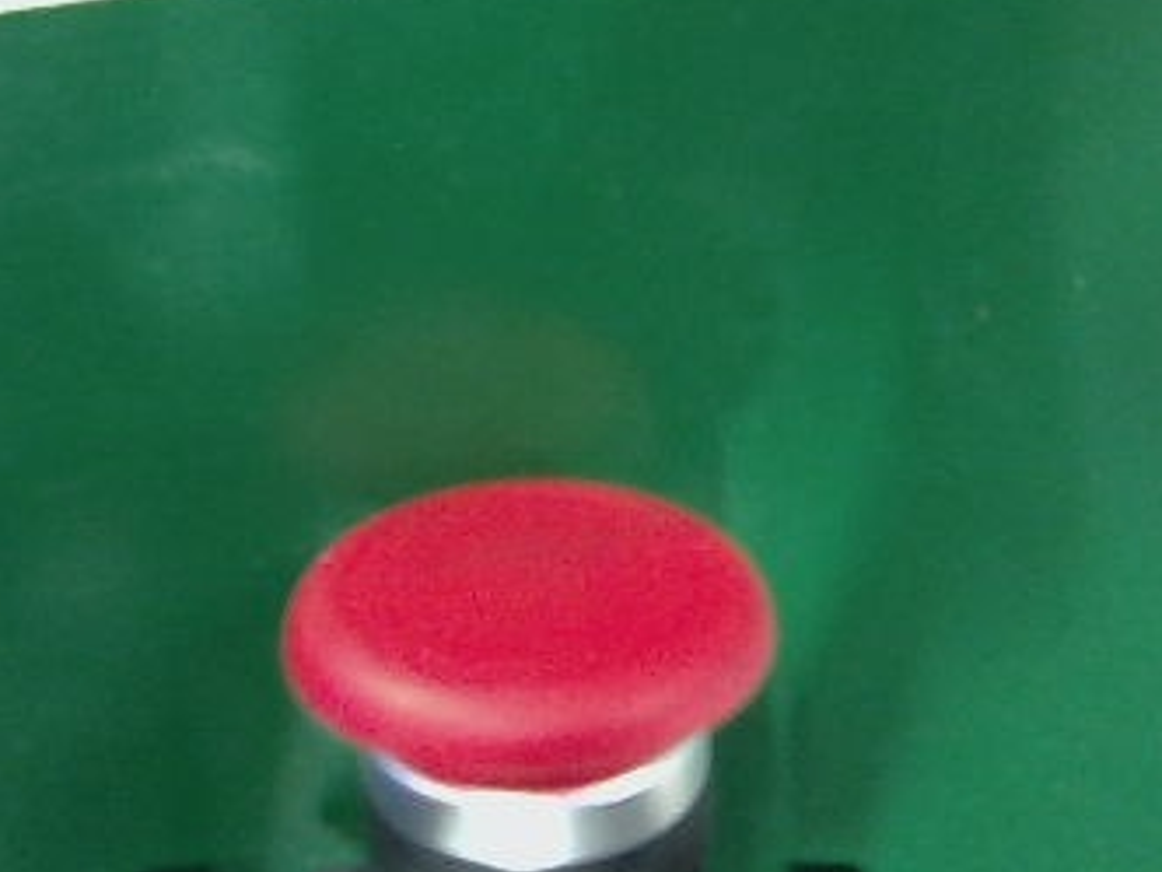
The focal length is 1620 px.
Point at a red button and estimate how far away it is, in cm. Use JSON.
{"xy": [533, 632], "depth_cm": 12.9}
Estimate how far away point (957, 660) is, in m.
0.155
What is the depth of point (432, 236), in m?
0.138
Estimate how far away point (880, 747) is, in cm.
15.8
